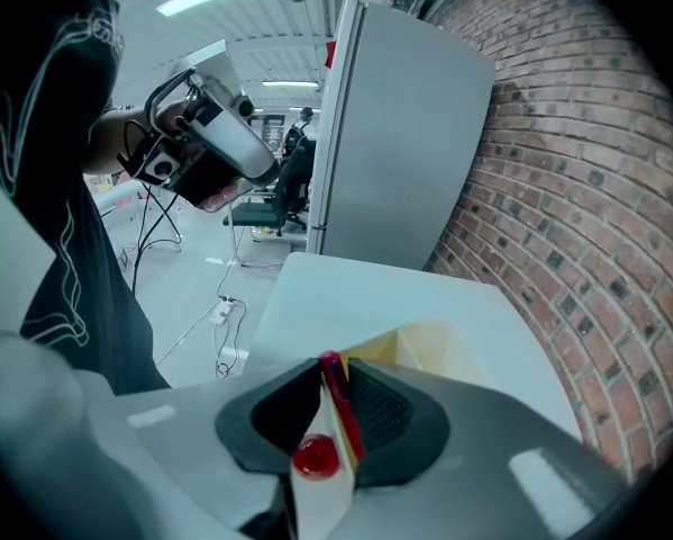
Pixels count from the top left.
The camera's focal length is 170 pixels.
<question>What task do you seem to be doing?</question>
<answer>I seem to be picking up or placing a slim red object near a pale yellow container on a white surface.</answer>
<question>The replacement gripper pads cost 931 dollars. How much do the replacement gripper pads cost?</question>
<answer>The replacement gripper pads cost 931 dollars.</answer>
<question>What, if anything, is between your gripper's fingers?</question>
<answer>A slim red object that looks like a pen is between my gripper's fingers.</answer>
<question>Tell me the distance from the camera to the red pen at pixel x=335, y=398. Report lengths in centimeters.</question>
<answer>About 9.7 centimeters</answer>
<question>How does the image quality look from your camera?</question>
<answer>The view is bright but a little soft, with strong fisheye distortion and dark corners.</answer>
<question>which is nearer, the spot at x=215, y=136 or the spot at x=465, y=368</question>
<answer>The spot at x=215, y=136</answer>
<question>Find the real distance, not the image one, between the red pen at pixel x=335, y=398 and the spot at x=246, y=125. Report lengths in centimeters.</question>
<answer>About 19.4 centimeters</answer>
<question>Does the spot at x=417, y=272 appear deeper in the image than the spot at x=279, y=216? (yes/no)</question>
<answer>No</answer>
